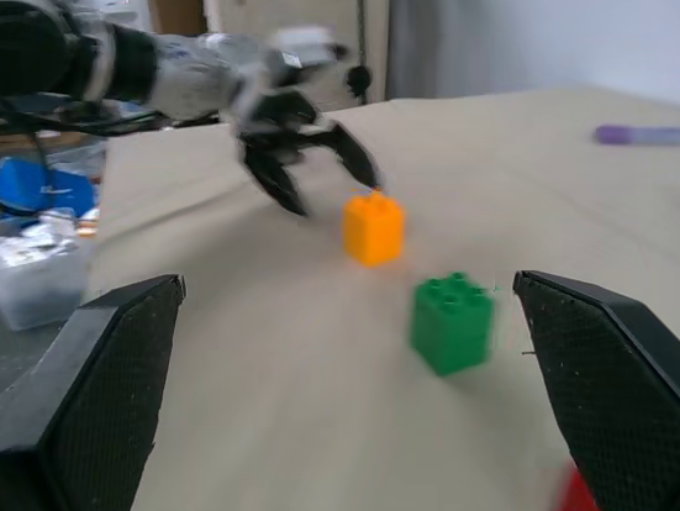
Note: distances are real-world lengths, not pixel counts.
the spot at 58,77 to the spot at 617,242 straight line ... 398 mm
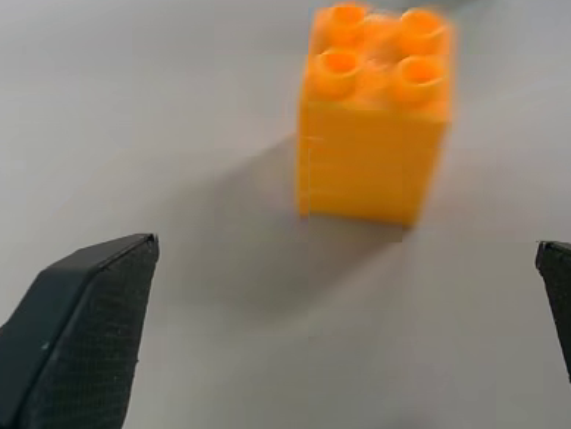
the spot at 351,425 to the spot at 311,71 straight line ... 71 mm
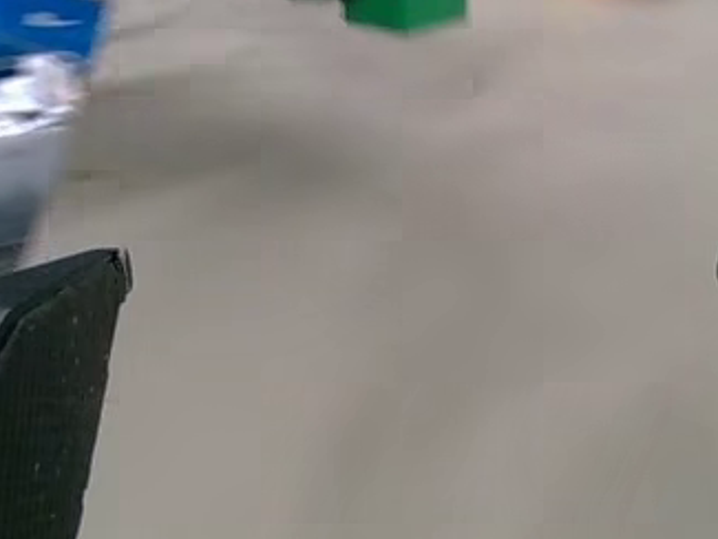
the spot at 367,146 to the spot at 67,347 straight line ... 248 mm
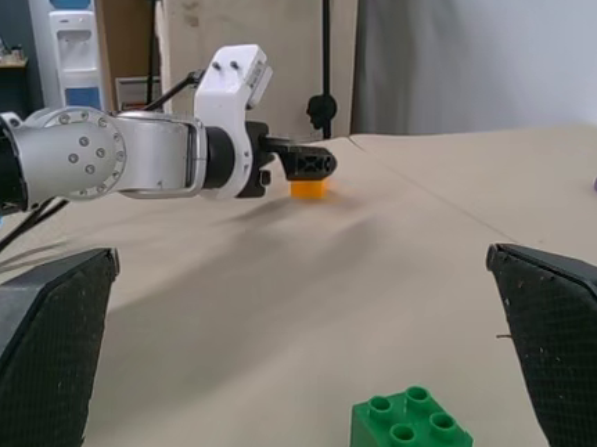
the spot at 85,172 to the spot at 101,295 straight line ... 250 mm
